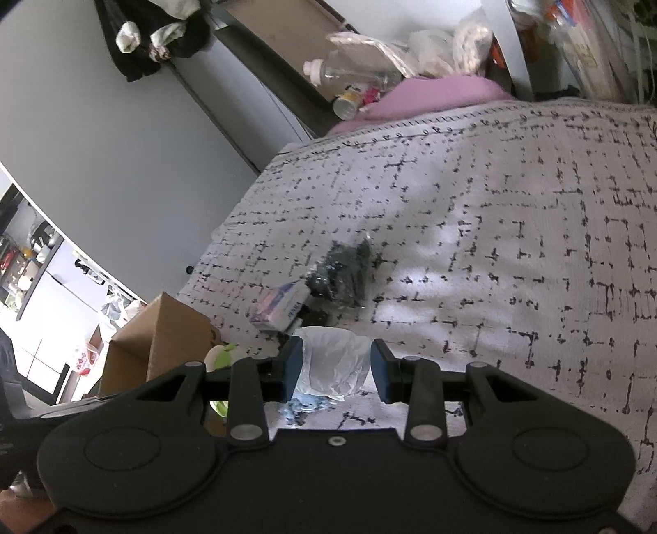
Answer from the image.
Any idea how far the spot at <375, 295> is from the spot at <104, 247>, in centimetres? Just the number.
131.0
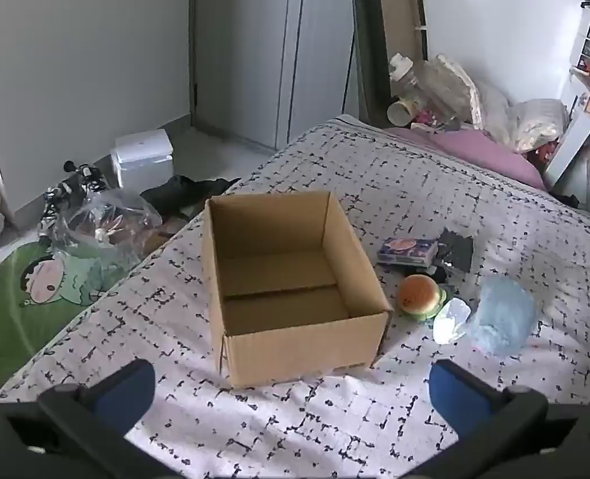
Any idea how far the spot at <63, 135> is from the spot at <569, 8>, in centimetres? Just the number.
163.3
